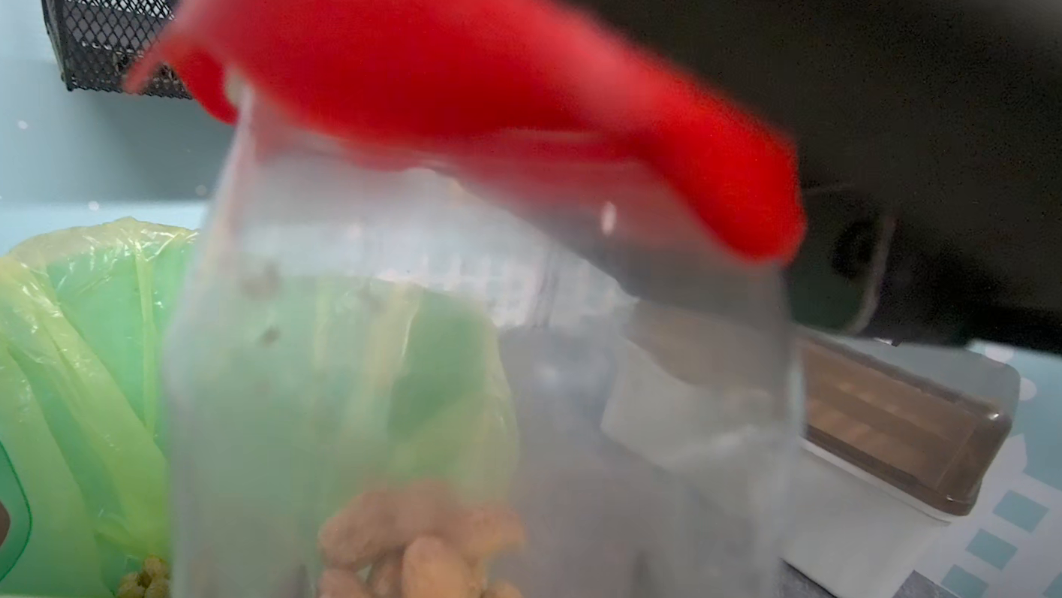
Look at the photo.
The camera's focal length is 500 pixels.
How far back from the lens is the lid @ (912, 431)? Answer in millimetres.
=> It's roughly 421 mm from the lens.
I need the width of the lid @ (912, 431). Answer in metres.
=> Something like 0.088 m.
